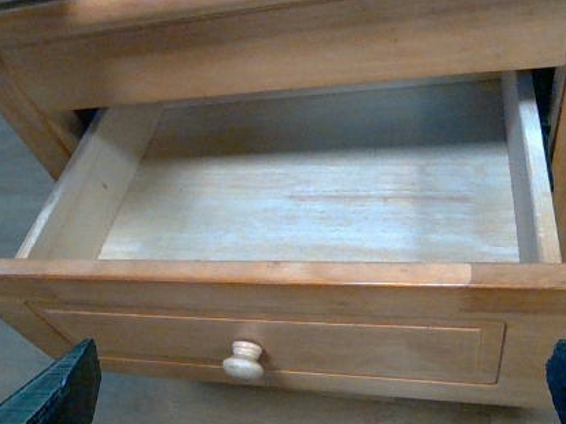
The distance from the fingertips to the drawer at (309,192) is 36.5 cm.
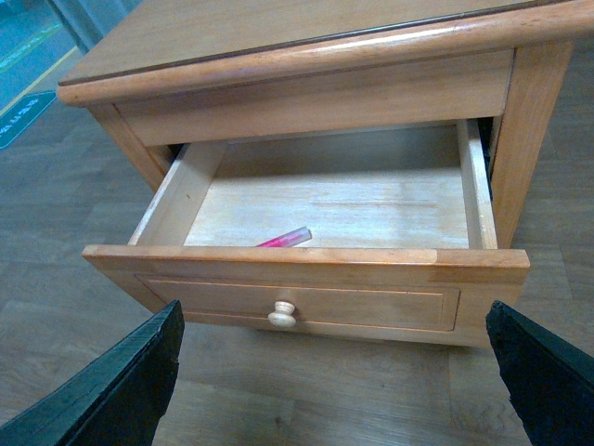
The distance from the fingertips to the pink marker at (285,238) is 33.3 cm.
